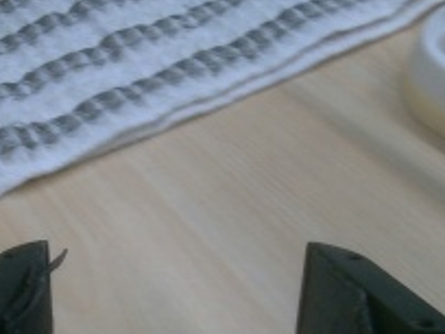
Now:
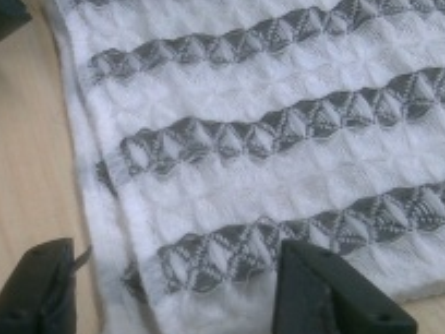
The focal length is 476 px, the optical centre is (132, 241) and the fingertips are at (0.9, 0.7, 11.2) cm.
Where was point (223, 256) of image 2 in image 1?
out of view
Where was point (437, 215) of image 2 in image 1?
[120, 100]
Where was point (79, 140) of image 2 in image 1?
out of view
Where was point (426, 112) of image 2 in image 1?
[120, 53]
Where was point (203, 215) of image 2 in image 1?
out of view
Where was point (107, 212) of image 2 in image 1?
out of view
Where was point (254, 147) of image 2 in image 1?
[16, 92]
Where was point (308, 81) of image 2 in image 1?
[51, 53]
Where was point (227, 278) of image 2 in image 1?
out of view
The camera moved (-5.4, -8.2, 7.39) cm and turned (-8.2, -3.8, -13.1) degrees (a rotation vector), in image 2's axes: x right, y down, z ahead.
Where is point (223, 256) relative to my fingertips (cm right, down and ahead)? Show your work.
Same point in image 1: out of view, so can't triangulate
Estimated depth ≈ 12.1 cm
Right of the camera = (x − centre x) × depth ÷ focal length = (223 − 132) × 12.1 ÷ 476 = 2.3 cm
Down from the camera = (y − centre y) × depth ÷ focal length = (256 − 241) × 12.1 ÷ 476 = 0.4 cm
Offset = (right, down, depth) − fingertips = (2.3, 0.4, 12.1) − (0.9, 0.7, 11.2) = (1.4, -0.3, 0.9) cm
Between the fingers? maybe
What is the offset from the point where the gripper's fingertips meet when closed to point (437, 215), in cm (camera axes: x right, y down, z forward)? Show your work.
Same point in image 1: (120, 100)
Lens distortion: small
Corrected for the turn = (120, 100) rotated by (8.2, 3.8, 13.1) degrees = (194, 27)
Shift in x = 194 − 437 = -243 px
Pixels from centre = 194 − 132 = 62 px
Depth = (focal length × move right − pixels from centre × move ahead) ÷ shift = (476 × (-5.4) − 62 × 7.39) ÷ (-243) = (-2570.4 − 458.18) ÷ (-243) = -3028.58 ÷ (-243) = 12.5 cm
Right of the camera = (x − centre x) × depth ÷ focal length = (437 − 132) × 12.5 ÷ 476 = 8.0 cm
Down from the camera = (y − centre y) × depth ÷ focal length = (215 − 241) × 12.5 ÷ 476 = -0.7 cm
Offset = (right, down, depth) − fingertips = (8.0, -0.7, 12.5) − (0.9, 0.7, 11.2) = (7.1, -1.4, 1.3) cm
Between the fingers? no
